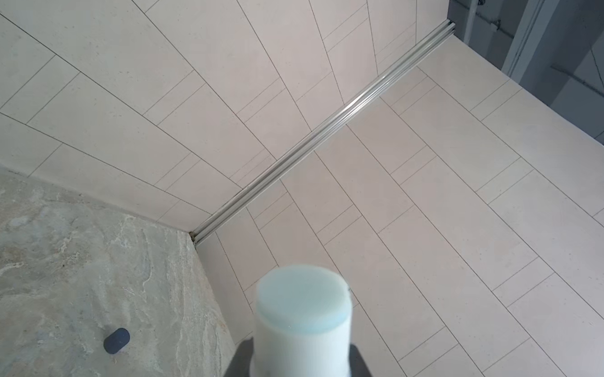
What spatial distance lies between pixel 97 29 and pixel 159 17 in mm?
92

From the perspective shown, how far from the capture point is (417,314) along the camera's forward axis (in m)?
0.701

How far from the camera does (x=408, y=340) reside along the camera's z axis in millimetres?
691

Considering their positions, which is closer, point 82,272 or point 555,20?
point 82,272

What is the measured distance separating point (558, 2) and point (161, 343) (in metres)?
2.825

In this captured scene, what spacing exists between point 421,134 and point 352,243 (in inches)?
12.95

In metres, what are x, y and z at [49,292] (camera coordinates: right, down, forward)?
(-0.357, 0.136, 0.417)

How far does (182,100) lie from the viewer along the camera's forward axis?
59.9cm

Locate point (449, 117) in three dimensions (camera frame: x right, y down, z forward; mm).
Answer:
(390, -175, 808)

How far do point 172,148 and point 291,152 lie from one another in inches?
13.78

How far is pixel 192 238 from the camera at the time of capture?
2.995 feet

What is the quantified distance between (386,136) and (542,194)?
0.370 metres

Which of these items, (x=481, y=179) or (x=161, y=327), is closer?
(x=161, y=327)

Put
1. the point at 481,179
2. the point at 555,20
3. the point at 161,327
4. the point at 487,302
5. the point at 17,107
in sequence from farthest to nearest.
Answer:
the point at 555,20 → the point at 481,179 → the point at 487,302 → the point at 161,327 → the point at 17,107

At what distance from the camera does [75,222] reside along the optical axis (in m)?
0.534

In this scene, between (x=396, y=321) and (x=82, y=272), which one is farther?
(x=396, y=321)

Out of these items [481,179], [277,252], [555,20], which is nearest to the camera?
[481,179]

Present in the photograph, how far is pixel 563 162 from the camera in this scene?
0.700 metres

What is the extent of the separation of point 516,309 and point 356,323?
0.337 meters

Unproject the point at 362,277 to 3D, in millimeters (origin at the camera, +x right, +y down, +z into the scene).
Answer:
(148, 207, 760)

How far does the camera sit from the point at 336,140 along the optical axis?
35.05 inches

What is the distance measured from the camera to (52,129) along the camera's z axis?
0.498 meters

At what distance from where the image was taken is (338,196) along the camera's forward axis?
839 millimetres
